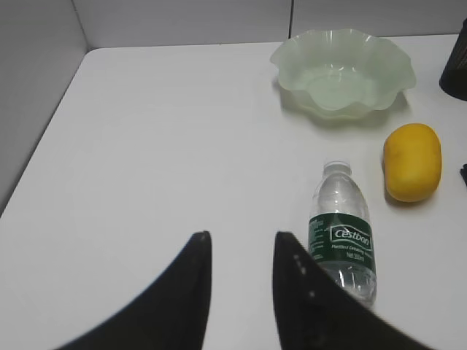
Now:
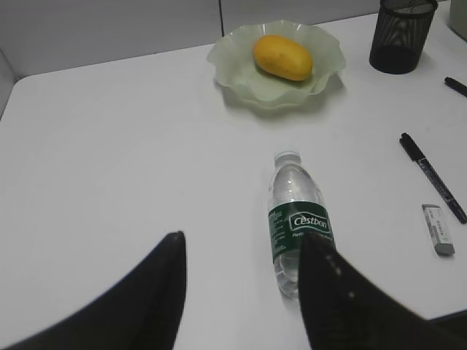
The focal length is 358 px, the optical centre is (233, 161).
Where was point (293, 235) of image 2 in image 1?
[332, 246]
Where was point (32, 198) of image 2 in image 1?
[87, 165]
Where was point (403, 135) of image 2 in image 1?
[465, 166]
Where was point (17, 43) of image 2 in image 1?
[95, 18]
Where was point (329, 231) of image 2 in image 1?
[370, 249]
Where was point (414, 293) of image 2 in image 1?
[451, 331]
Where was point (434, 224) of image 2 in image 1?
out of view
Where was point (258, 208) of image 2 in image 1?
[299, 214]
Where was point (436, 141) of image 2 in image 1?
out of view
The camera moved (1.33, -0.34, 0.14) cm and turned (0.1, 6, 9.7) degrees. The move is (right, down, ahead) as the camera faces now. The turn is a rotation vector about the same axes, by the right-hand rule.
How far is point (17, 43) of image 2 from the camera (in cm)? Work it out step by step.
Match in image 1: (95, 18)
Lens distortion: small
Without the rotation = (95, 18) rotated by (-0.1, -6, -9.7) degrees = (26, 41)
Disparity in x = 26 - 17 = 9 px, too small to triangulate
Depth ≈ 61.3 cm
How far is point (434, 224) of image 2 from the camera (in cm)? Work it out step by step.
Match in image 1: out of view, so can't triangulate
Depth ≈ 38.1 cm
